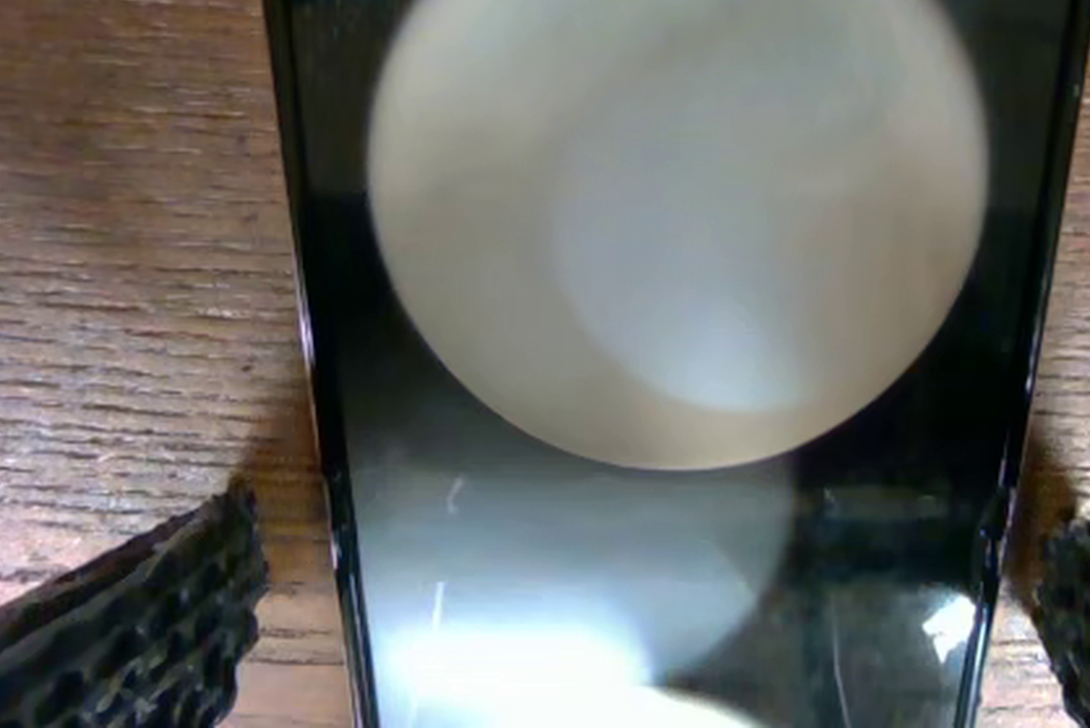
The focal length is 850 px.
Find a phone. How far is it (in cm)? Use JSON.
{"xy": [786, 572], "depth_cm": 9.7}
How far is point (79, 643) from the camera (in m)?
0.07
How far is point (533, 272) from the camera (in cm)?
8.5
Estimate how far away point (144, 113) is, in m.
0.08
